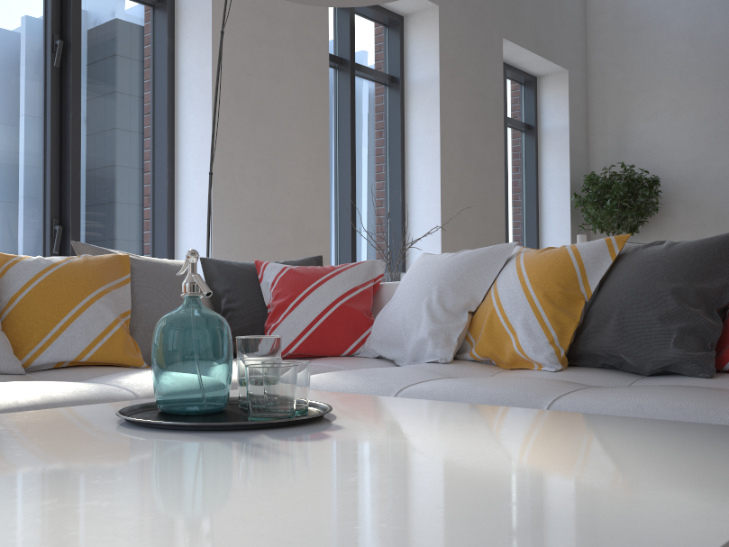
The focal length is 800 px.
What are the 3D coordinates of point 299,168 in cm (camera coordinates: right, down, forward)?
(-41, -66, 504)

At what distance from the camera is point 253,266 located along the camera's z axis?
10.7ft

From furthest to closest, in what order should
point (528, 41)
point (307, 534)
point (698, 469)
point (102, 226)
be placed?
point (528, 41), point (102, 226), point (698, 469), point (307, 534)

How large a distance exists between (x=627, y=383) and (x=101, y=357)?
5.00ft

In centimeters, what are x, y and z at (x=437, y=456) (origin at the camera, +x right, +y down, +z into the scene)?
(8, 20, 89)

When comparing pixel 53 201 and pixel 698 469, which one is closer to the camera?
pixel 698 469

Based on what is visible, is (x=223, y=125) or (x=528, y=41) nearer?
(x=223, y=125)

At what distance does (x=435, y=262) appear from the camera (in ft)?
9.18

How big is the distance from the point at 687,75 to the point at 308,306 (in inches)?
245

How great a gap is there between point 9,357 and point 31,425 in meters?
1.25

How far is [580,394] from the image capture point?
70.7 inches

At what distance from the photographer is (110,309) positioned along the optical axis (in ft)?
8.24

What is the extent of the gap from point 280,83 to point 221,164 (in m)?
0.74

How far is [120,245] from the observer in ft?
14.9

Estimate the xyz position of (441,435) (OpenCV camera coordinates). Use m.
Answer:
(0.10, 0.21, 1.04)

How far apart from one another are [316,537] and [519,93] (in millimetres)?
8154

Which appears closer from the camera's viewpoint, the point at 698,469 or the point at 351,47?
the point at 698,469

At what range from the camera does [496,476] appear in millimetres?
786

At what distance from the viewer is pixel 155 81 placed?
475 centimetres

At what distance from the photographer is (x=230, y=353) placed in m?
1.27

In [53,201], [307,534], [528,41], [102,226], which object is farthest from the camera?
[528,41]

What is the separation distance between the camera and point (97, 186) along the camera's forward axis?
14.5 feet

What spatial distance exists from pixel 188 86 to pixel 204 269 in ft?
5.73
